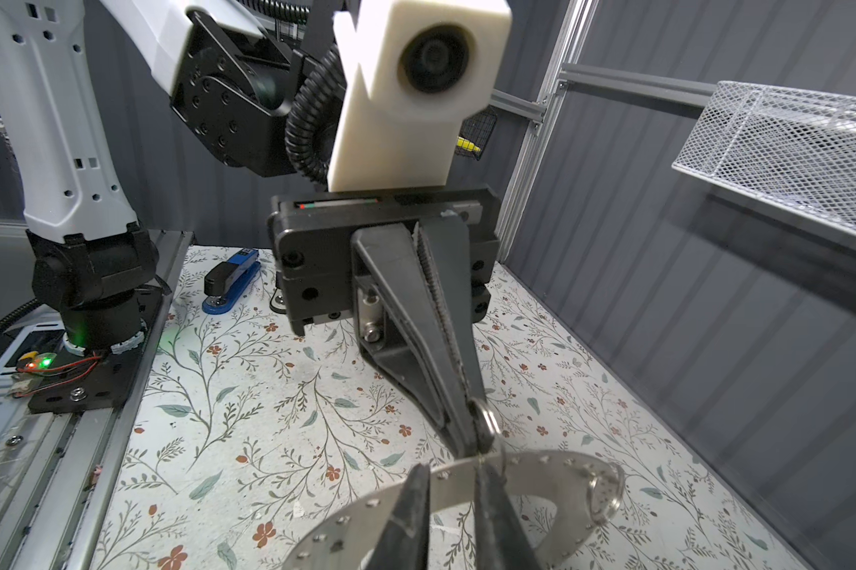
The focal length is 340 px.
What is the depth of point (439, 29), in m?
0.084
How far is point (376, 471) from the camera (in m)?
0.372
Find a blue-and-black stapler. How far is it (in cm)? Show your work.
Pixel: (233, 280)
Endpoints: (204, 312), (250, 248)
Size in pixels = sqrt((250 - 204)^2 + (312 - 248)^2) = 79 px
Physical size ≈ 13.1 cm
Depth = focal length * physical size / size in pixels = 340 * 13.1 / 79 = 56.4 cm
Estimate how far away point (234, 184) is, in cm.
65.3
